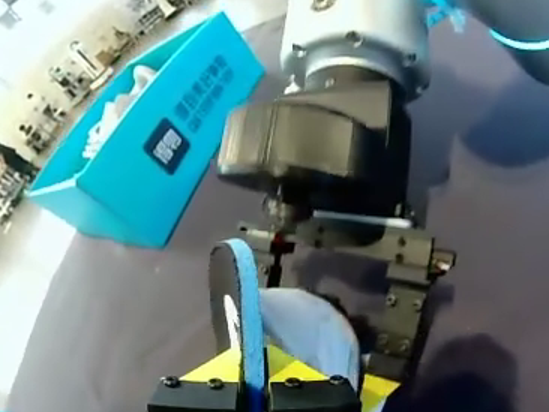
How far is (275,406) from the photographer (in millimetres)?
72

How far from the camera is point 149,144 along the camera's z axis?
355mm

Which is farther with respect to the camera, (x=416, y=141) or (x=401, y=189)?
(x=416, y=141)

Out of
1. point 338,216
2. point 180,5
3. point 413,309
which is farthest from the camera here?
point 180,5

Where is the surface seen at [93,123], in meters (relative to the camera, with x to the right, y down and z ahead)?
(-0.358, -0.171, 0.548)

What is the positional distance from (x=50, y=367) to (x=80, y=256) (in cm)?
20.9

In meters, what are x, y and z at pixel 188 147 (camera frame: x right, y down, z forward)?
(-0.113, -0.078, 0.404)

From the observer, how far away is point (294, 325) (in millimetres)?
126

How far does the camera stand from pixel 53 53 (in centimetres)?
579.6

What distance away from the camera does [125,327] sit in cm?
32.7

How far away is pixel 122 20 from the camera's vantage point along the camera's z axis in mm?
6507

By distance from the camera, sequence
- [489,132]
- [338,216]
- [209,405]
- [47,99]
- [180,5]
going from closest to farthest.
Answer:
1. [209,405]
2. [338,216]
3. [489,132]
4. [47,99]
5. [180,5]

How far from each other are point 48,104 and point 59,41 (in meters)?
1.659

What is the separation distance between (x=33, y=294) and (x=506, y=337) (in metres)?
3.691

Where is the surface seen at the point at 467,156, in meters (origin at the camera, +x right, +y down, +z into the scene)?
(0.175, -0.047, 0.248)

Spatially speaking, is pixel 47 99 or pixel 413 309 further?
pixel 47 99

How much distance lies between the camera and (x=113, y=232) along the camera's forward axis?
409mm

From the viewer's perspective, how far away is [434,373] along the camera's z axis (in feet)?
0.549

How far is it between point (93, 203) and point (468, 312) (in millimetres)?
369

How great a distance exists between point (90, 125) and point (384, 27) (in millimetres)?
585

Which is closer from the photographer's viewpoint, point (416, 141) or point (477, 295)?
point (477, 295)

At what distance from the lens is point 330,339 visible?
13.1cm

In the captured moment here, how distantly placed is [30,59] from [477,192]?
8786 millimetres
